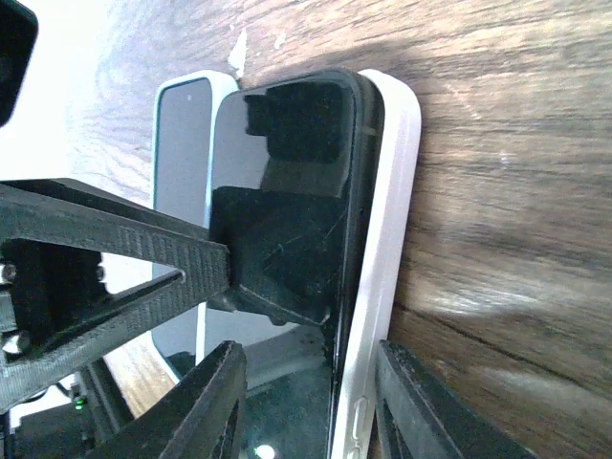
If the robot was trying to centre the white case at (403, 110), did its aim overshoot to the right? no
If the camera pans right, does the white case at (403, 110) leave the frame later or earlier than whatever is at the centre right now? later
